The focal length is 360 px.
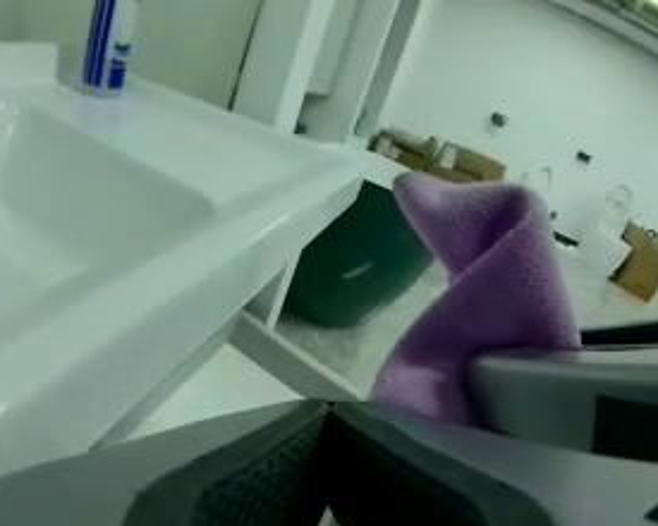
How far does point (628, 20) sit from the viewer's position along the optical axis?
8.435ft

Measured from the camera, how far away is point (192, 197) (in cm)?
28.1

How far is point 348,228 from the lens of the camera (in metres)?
1.042

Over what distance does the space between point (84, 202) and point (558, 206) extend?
4.681 m

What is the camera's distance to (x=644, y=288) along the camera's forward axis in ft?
10.313

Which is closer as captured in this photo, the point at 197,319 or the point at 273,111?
the point at 197,319

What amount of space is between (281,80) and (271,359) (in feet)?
3.532

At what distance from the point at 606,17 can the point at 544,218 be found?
4.488 m

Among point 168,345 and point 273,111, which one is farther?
point 273,111

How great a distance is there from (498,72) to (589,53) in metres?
1.067

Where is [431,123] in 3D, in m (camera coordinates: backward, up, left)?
(-3.848, 1.583, -1.183)

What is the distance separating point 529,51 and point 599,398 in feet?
14.493

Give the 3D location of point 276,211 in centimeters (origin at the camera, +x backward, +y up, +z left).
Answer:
(-23.9, 3.4, 3.5)

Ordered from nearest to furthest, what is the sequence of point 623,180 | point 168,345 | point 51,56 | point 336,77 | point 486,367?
point 486,367, point 168,345, point 51,56, point 336,77, point 623,180

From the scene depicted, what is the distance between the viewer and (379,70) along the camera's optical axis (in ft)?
8.644

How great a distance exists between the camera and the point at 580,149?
352.7cm

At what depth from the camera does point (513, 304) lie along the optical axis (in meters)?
0.121

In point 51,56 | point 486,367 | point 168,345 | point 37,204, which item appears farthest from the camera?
point 51,56

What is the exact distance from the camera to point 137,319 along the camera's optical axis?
128mm

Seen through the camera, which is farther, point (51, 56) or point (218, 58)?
point (218, 58)

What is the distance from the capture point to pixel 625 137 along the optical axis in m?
3.313

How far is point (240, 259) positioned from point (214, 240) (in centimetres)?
1.8

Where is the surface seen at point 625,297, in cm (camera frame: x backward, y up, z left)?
(-311.9, -41.6, -301.6)
